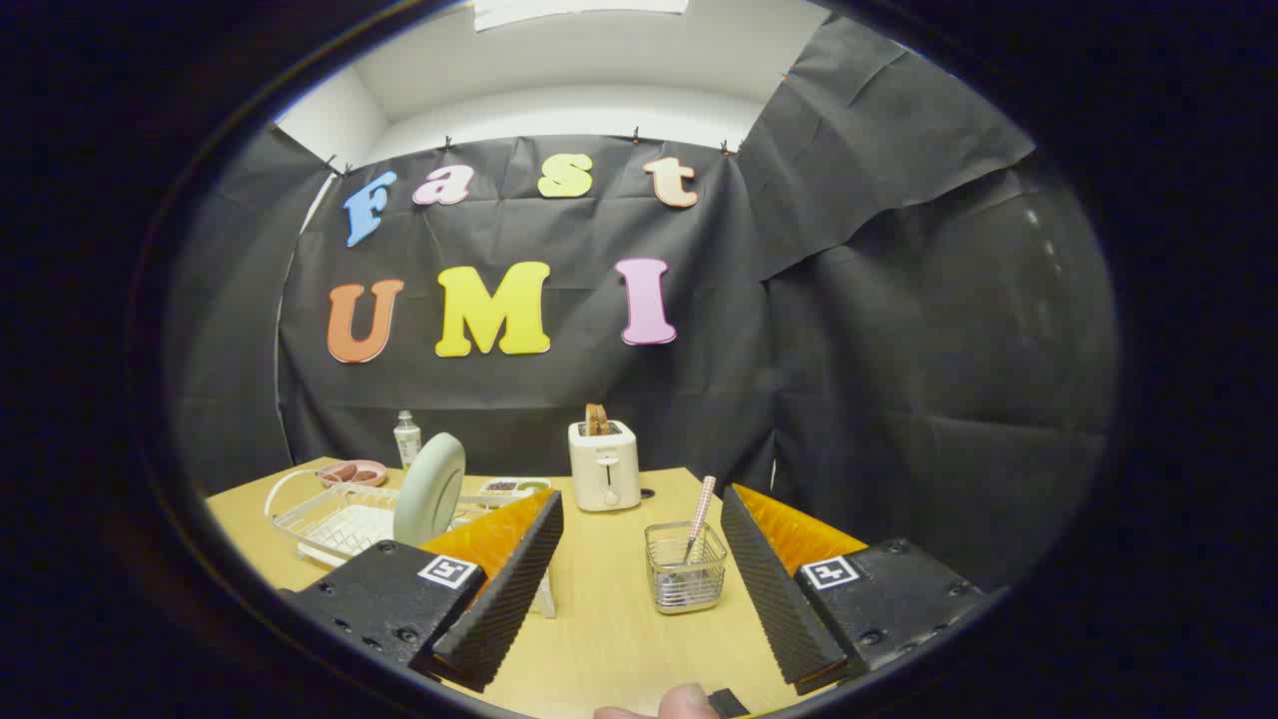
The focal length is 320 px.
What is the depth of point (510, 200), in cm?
86.4
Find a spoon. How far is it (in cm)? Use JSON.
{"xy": [699, 519], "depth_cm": 32.0}
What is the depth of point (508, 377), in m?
0.85
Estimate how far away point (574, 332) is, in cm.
91.3
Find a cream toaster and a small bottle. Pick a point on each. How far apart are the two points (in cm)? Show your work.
Cream toaster: pixel (604, 464), depth ~ 54.3 cm
Small bottle: pixel (407, 437), depth ~ 52.9 cm
Gap in the image plane ~ 43.7 cm
Depth gap = 54.3 - 52.9 = 1.4 cm
Distance = sqrt(gap in the image plane**2 + depth gap**2) = sqrt(43.7**2 + 1.4**2) = 43.7 cm
